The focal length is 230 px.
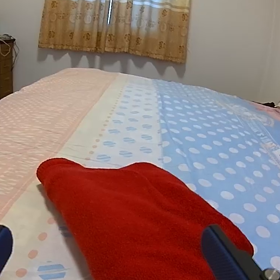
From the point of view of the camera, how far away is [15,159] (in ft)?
1.250

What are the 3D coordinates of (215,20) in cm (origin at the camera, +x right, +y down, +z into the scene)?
(81.9, -124.2, 204.2)

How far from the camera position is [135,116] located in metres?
0.707

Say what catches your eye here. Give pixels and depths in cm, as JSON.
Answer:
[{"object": "red knitted garment", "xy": [141, 235], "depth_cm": 20.3}, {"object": "bedspread", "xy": [223, 150], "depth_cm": 59.6}]

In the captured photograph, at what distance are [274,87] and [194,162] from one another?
82.28 inches

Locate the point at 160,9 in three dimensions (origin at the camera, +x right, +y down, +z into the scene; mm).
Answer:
(245, -1292, 1988)

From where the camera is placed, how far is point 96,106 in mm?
749

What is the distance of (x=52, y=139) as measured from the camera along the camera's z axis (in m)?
0.489

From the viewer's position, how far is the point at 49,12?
194.4 centimetres

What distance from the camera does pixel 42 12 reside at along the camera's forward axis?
6.379ft

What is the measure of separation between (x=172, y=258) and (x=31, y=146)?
377 millimetres

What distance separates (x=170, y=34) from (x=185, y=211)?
2171mm

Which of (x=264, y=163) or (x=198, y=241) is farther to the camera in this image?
(x=264, y=163)

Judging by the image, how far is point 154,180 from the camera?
0.997 feet

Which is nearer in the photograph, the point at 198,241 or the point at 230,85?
the point at 198,241

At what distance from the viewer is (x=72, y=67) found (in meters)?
2.264

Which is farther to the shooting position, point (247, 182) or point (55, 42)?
point (55, 42)

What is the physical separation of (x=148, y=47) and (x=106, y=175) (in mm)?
2082
